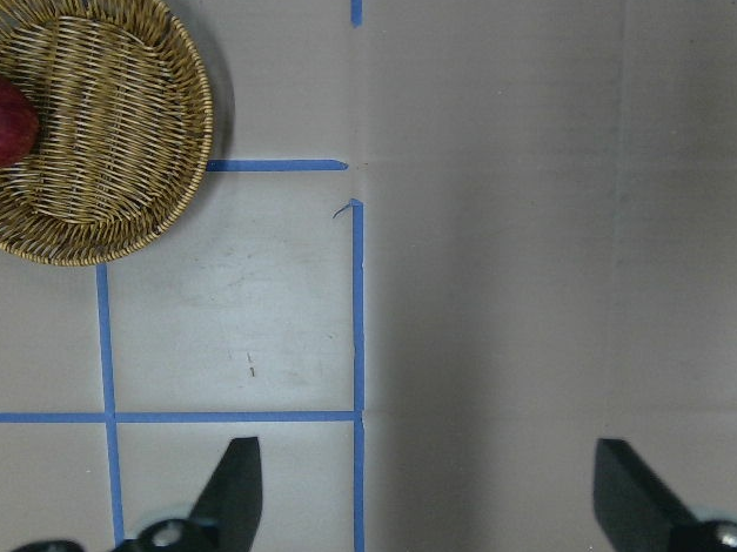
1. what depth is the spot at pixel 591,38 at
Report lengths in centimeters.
About 48.5 cm
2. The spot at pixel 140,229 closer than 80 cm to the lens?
Yes
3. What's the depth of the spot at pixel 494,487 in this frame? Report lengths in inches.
About 21.1 in
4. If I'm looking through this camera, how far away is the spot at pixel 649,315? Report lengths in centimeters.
About 51.5 cm
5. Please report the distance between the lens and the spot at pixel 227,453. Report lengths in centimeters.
About 13.7 cm
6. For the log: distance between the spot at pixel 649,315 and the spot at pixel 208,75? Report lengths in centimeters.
About 46.4 cm
